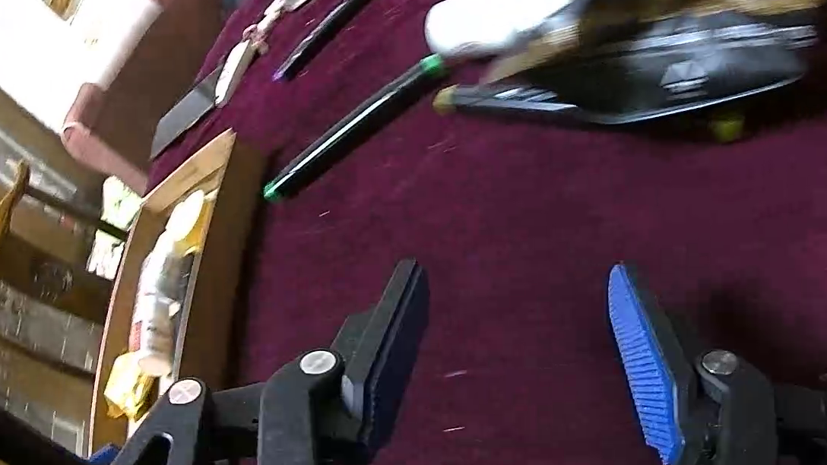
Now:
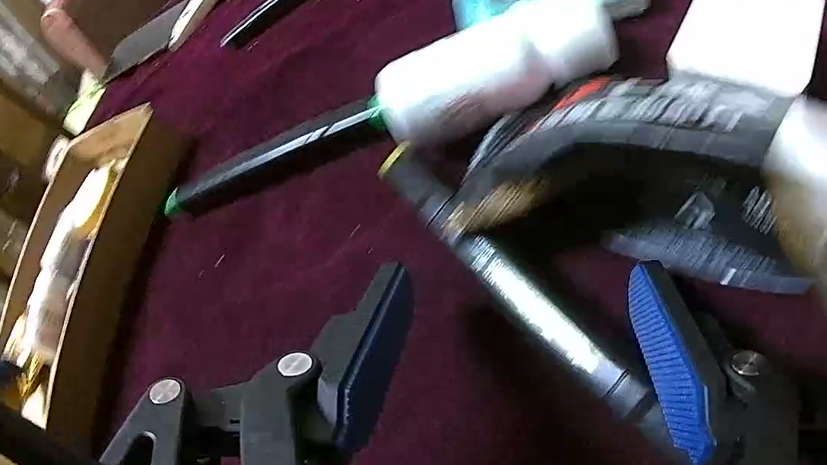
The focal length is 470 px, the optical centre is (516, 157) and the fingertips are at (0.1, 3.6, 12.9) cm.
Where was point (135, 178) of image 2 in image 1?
[230, 189]
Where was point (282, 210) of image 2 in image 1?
[370, 158]
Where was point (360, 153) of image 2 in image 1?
[425, 99]
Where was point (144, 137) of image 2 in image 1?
[233, 154]
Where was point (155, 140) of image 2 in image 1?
[241, 157]
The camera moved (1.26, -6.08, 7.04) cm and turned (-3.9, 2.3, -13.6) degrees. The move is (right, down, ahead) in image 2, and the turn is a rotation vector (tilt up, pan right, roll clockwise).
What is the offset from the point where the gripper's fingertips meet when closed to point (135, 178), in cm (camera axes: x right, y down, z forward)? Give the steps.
Same point in image 1: (230, 189)
Lens distortion: too large to triangulate
Depth ≈ 20.6 cm
Right of the camera ≈ -22.1 cm
Down from the camera ≈ 1.3 cm
Offset = (right, down, depth) - fingertips = (-22.1, 1.3, 20.6) - (0.1, 3.6, 12.9) = (-22.2, -2.3, 7.7) cm
Between the fingers? no
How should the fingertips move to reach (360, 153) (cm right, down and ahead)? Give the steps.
Same point in image 1: (425, 99)
Lens distortion: small
Without the rotation = (425, 99) rotated by (3.9, -2.3, 13.6) degrees = (425, 43)
Disparity in y = 43 - 153 = -110 px
Pixels from centre = 43 - 157 = -114 px
Depth = (focal length × move down - pixels from centre × move ahead) / disparity = (470 × (-6.08) - (-114) × 7.04) / (-110) = (-2857.6 - (-802.56)) / (-110) = -2055.04 / (-110) = 18.7 cm
Right of the camera ≈ -6.4 cm
Down from the camera ≈ -0.1 cm
Offset = (right, down, depth) - fingertips = (-6.4, -0.1, 18.7) - (0.1, 3.6, 12.9) = (-6.5, -3.7, 5.8) cm
Between the fingers? no
